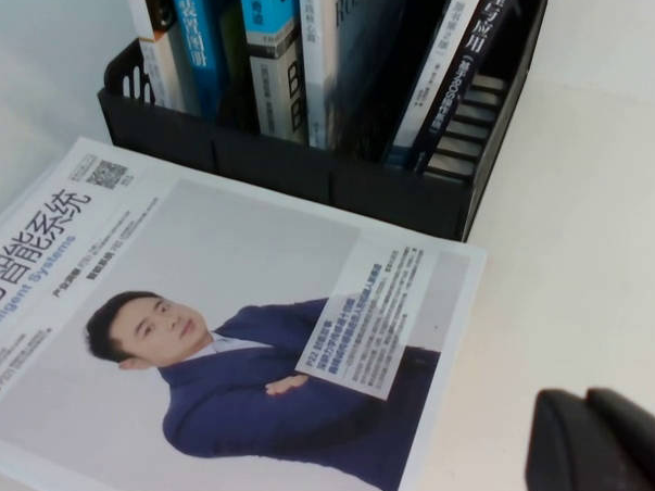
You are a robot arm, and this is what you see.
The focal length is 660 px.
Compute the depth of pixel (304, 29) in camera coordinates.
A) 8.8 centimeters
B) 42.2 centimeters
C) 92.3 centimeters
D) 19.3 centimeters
B
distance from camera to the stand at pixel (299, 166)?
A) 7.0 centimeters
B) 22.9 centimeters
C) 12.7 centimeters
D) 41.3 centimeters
D
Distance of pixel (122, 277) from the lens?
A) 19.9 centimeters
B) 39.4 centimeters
B
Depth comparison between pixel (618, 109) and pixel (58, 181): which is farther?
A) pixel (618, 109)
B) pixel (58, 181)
A
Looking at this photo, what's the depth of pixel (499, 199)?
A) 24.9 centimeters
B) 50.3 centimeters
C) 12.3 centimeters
B
